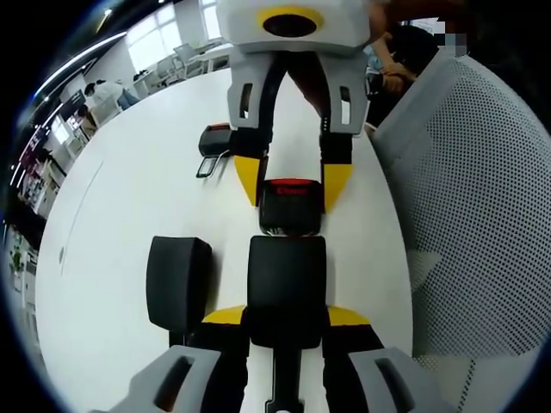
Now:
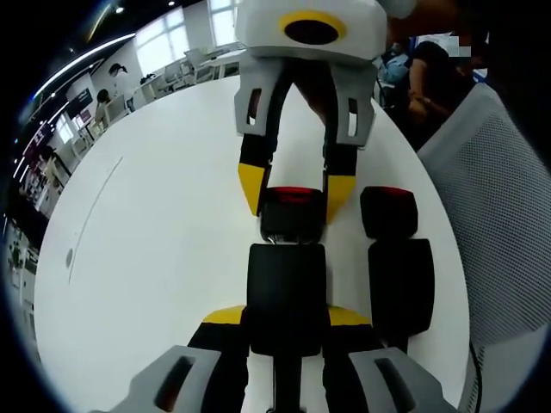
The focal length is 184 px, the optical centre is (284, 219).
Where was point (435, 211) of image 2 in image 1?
[376, 200]
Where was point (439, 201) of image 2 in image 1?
[387, 189]
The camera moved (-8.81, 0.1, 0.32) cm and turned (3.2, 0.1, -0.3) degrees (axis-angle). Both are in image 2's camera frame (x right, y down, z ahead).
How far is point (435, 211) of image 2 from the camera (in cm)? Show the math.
In image 1: (376, 200)
Lens distortion: too large to triangulate
Depth by eye ≈ 16.5 cm
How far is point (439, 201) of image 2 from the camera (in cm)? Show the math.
In image 1: (387, 189)
Lens distortion: too large to triangulate
Depth by eye ≈ 17.2 cm
